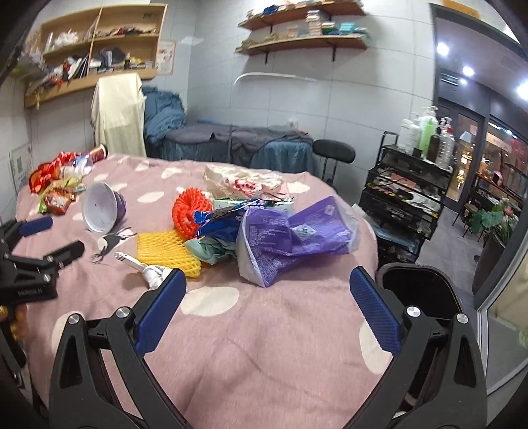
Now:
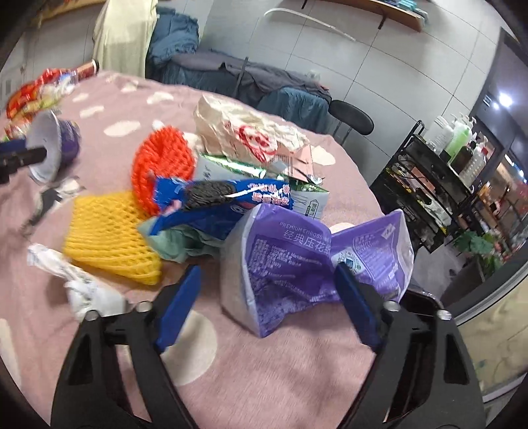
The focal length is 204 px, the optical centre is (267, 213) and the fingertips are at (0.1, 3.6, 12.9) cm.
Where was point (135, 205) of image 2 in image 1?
[179, 235]
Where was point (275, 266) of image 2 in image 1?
[262, 237]
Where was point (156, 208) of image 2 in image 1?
[194, 231]
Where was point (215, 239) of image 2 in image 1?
[231, 243]
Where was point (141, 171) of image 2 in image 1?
[179, 214]
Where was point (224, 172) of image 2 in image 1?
[229, 204]
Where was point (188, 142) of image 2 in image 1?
[205, 195]
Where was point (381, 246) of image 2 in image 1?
[330, 221]
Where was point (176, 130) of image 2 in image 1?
[196, 189]
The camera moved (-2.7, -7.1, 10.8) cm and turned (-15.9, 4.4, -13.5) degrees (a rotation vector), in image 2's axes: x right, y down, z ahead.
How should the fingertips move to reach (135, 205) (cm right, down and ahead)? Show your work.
Same point in image 1: (179, 235)
Lens distortion: large, but it mostly cancels out here
With the camera's turn undone = (179, 235) rotated by (15.9, -4.4, 13.5) degrees = (161, 154)
Parallax in y = 154 - 205 = -51 px
Pixels from centre = 154 - 213 = -59 px
Depth = (focal length * move down - pixels from centre * move ahead) / parallax = (204 * (-7.1) - (-59) * 10.8) / (-51) = (-1448.4 - (-637.2)) / (-51) = -811.2 / (-51) = 15.9 cm
Right of the camera: about -12.1 cm
Down from the camera: about -0.8 cm
From the fingertips = (right, down, depth) - fingertips = (-12.1, -0.8, 15.9) - (0.1, 3.6, 12.9) = (-12.2, -4.4, 3.0) cm
Is that point where the fingertips would close? no
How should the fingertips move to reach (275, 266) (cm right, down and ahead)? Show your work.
Same point in image 1: (262, 237)
Lens distortion: small
With the camera's turn undone = (262, 237) rotated by (15.9, -4.4, 13.5) degrees = (247, 177)
Parallax in y = 177 - 266 = -89 px
Pixels from centre = 177 - 213 = -36 px
Depth = (focal length * move down - pixels from centre * move ahead) / parallax = (204 * (-7.1) - (-36) * 10.8) / (-89) = (-1448.4 - (-388.8)) / (-89) = -1059.6 / (-89) = 11.9 cm
Right of the camera = (x - centre x) * depth / focal length = (275 - 267) * 11.9 / 204 = 0.5 cm
Down from the camera = (y - centre y) * depth / focal length = (266 - 213) * 11.9 / 204 = 3.1 cm
From the fingertips = (right, down, depth) - fingertips = (0.5, 3.1, 11.9) - (0.1, 3.6, 12.9) = (0.4, -0.5, -1.0) cm
Is that point where the fingertips would close? yes
